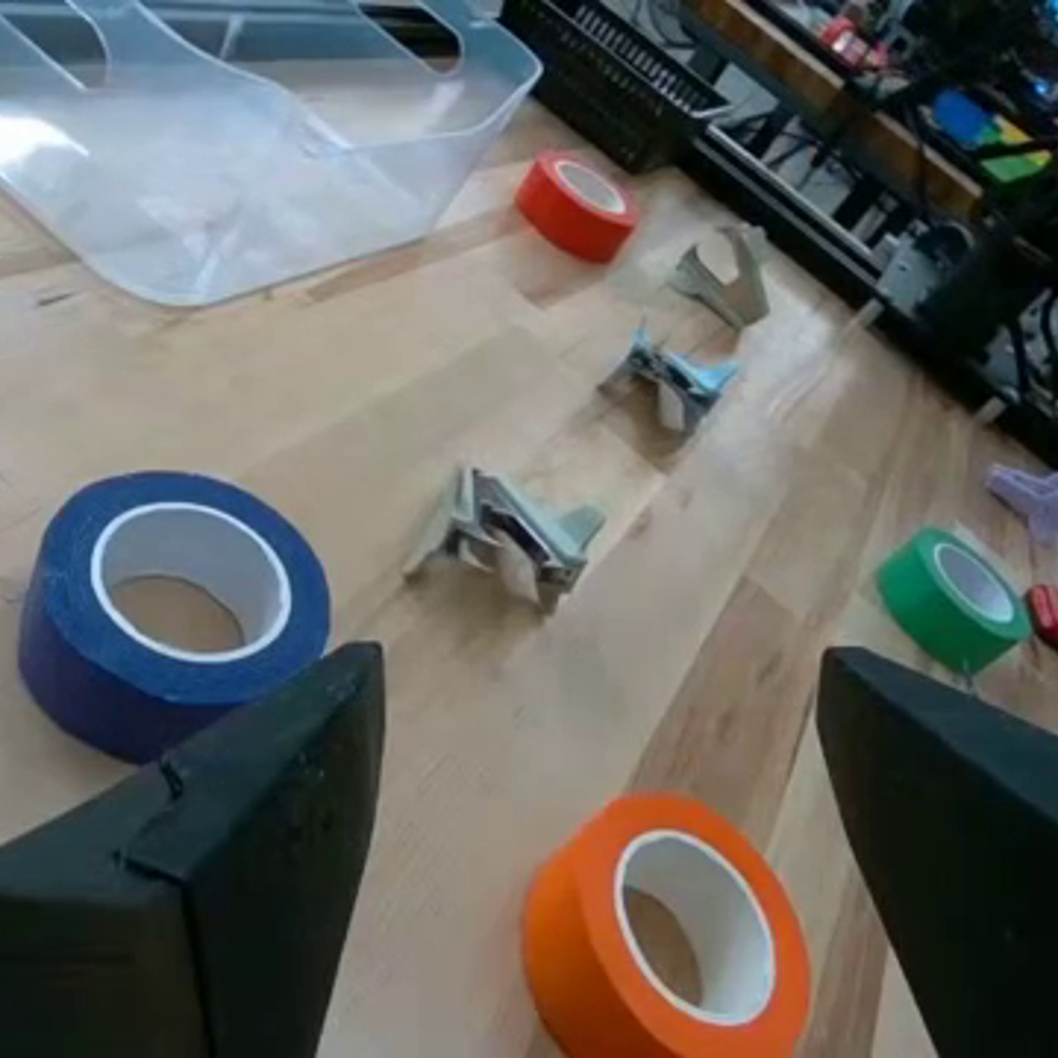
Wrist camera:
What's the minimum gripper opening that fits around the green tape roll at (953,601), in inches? I'd estimate 2.3 in.
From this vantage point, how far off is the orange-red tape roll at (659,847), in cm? Its depth is about 22.8 cm.
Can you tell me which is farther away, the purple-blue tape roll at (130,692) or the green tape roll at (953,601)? That's the green tape roll.
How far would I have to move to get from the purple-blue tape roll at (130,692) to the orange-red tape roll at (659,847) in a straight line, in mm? Estimated: 126 mm.
